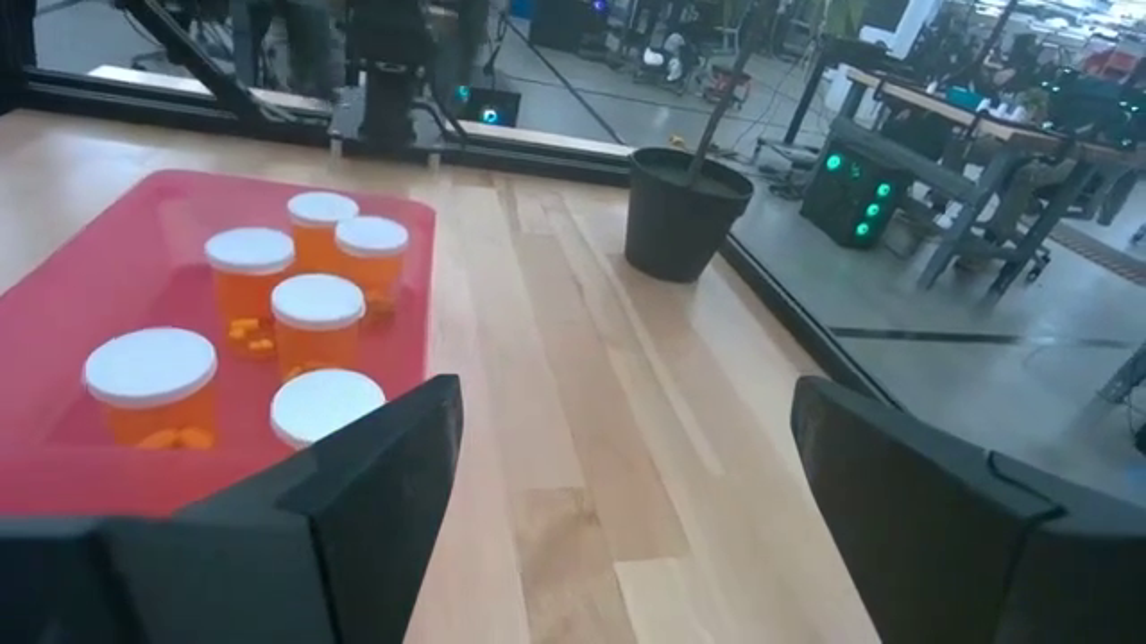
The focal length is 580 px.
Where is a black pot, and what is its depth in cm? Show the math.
Location: (683, 217)
Edges: (629, 202), (728, 233)
Span in the image = √((728 - 629)² + (233 - 202)²) = 104 px
Actual span ≈ 9.6 cm
Distance = focal length × actual span / span in the image = 580 × 9.6 / 104 = 53.5 cm
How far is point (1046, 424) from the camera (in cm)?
207.5
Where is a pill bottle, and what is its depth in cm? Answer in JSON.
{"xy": [149, 369], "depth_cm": 23.6}
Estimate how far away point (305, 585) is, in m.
0.057
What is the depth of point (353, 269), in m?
0.369
